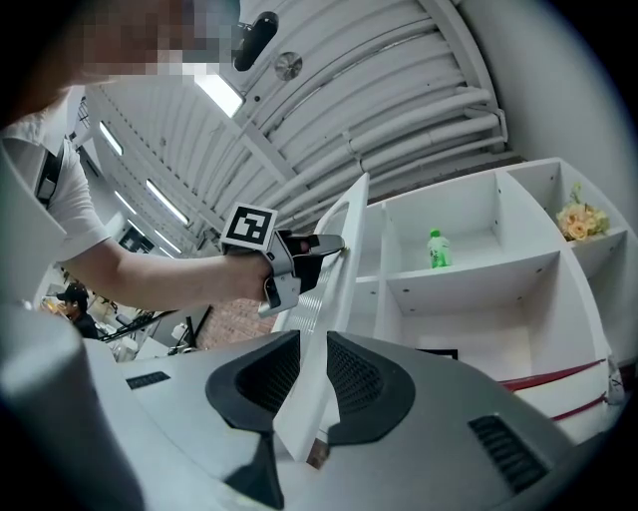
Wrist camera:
What's the range from the camera to point [360, 147]?
a. 43.7 cm
b. 85.5 cm
Answer:
b
Please determine how far apart point [255, 144] and point [274, 244] are.
a. 151.4 cm
b. 225.7 cm
Answer:
a
Compute the depth of point [274, 244] in camera coordinates.
a. 6.1 cm
b. 19.5 cm
c. 10.9 cm
d. 35.0 cm
Answer:
b
